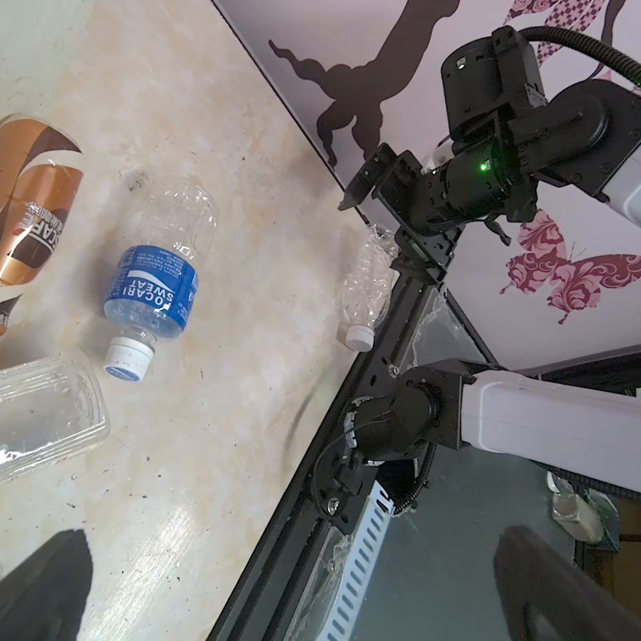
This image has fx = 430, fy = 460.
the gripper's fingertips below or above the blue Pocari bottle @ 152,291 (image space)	Below.
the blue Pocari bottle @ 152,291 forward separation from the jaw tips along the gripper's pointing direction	0.228 m.
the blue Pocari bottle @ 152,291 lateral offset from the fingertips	Left: 0.098 m.
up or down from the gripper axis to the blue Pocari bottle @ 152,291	Down.
